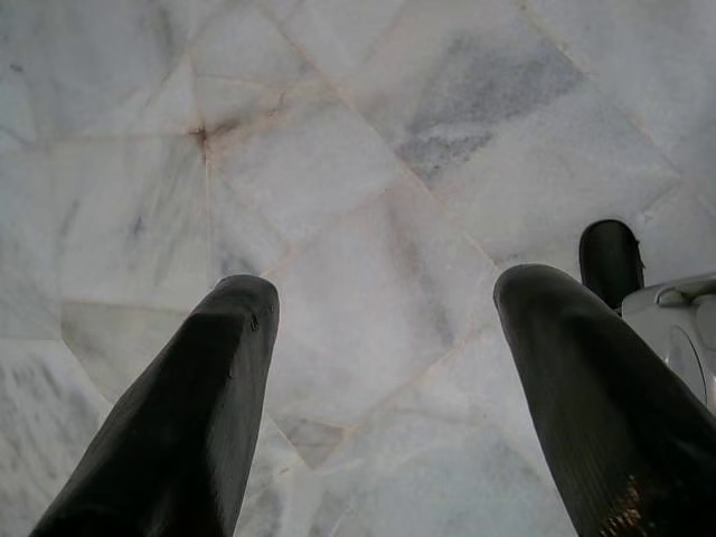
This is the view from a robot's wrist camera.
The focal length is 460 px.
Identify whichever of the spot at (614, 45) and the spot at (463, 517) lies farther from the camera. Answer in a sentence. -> The spot at (463, 517) is further away.
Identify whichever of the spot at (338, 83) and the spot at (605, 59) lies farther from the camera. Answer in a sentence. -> The spot at (338, 83) is further away.
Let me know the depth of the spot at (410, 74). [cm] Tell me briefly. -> Maybe 63.1 centimetres.
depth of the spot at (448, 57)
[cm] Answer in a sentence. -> The depth is 61.4 centimetres.
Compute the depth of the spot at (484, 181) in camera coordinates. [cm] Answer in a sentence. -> The depth is 62.1 centimetres.
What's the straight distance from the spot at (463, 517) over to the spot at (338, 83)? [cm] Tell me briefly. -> About 67.4 centimetres apart.
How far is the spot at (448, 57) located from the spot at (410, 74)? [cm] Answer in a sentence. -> My estimate is 5.5 centimetres.
